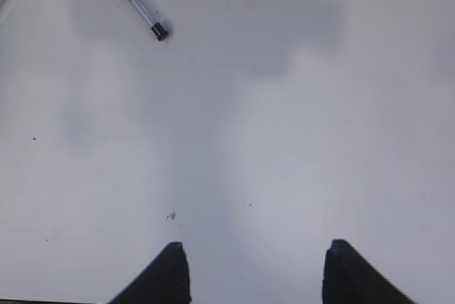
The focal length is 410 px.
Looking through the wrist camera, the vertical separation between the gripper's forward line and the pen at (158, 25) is 1.9in up.
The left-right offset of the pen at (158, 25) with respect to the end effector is 2.2in left.
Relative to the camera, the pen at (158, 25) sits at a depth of 10.1in.
